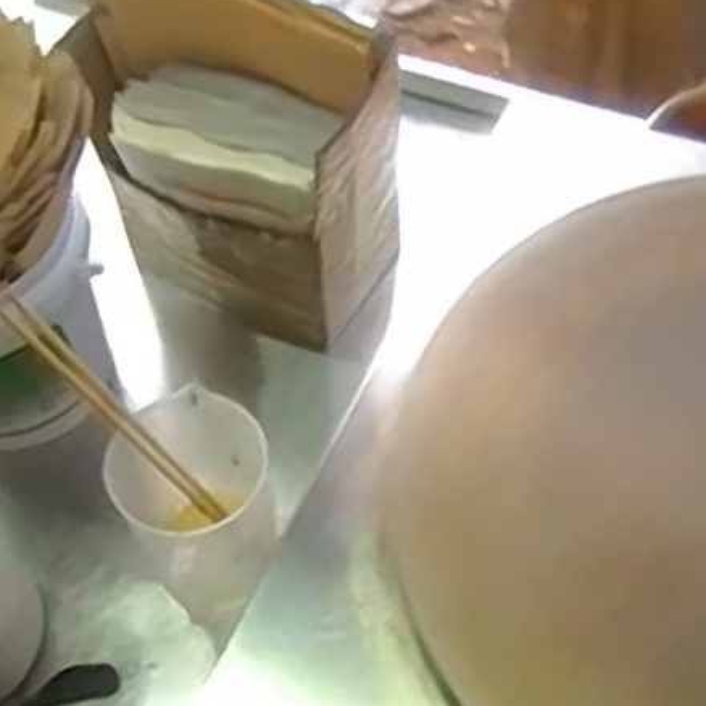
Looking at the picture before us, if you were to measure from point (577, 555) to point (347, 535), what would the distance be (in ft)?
0.373

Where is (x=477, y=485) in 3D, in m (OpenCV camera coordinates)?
(0.060, 0.064, 0.533)

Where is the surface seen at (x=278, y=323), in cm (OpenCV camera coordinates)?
(-5.5, -2.0, 85.7)

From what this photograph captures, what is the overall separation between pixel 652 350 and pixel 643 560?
0.127 metres

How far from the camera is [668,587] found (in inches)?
19.45

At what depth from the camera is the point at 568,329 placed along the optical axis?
23.37 inches

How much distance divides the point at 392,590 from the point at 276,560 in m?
0.069

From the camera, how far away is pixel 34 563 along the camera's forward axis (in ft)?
2.485

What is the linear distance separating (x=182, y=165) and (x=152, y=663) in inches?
12.83

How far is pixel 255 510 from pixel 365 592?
0.150 m

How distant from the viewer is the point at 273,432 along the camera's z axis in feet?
2.894

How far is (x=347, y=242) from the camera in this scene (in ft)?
2.626

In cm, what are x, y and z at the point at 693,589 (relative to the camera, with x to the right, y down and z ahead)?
(15.4, 10.6, 49.1)

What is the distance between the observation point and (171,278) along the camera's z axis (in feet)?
3.037

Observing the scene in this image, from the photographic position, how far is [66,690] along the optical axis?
70.5 cm

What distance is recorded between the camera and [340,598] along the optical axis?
53.4 cm

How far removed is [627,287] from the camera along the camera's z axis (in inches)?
24.21

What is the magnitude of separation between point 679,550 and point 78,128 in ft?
1.350
